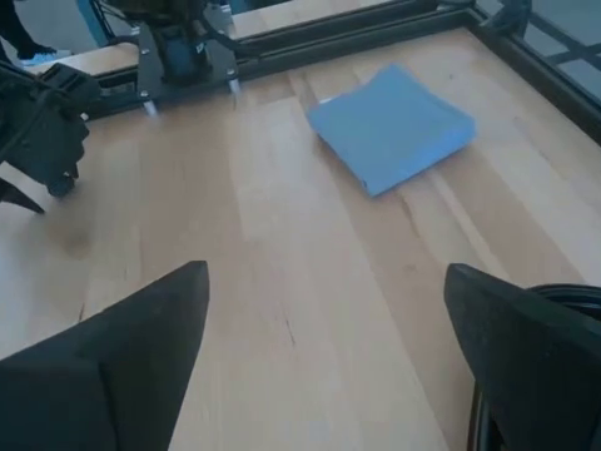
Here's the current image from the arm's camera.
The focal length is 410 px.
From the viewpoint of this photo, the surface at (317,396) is 0.268 m away.
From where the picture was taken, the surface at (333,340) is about 0.291 m away.
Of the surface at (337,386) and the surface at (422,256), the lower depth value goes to the surface at (337,386).
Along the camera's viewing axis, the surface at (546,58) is 0.439 m out.
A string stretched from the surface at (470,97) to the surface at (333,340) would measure 0.309 m.
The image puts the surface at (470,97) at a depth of 0.440 m.
